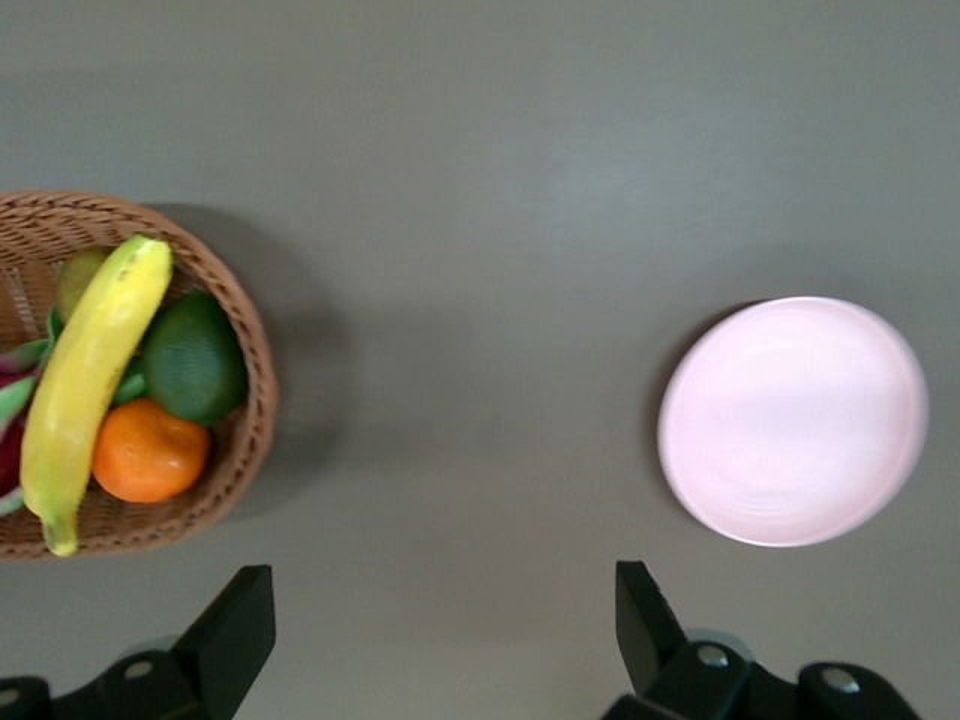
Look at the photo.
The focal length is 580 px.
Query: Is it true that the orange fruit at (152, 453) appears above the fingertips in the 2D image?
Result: Yes.
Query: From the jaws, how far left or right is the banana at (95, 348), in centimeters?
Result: Left: 23.0 cm.
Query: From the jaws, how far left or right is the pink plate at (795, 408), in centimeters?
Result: Right: 25.8 cm.
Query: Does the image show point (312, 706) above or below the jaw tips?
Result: Below.
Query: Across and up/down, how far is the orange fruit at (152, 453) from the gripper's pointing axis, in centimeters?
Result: Left: 21.1 cm, down: 2.8 cm.
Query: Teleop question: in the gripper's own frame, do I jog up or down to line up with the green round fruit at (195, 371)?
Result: Up.
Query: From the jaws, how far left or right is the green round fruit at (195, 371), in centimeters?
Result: Left: 17.5 cm.
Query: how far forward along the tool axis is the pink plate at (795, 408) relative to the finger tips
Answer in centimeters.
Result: 28.6 cm.
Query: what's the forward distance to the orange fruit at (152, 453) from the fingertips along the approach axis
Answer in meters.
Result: 0.225 m.
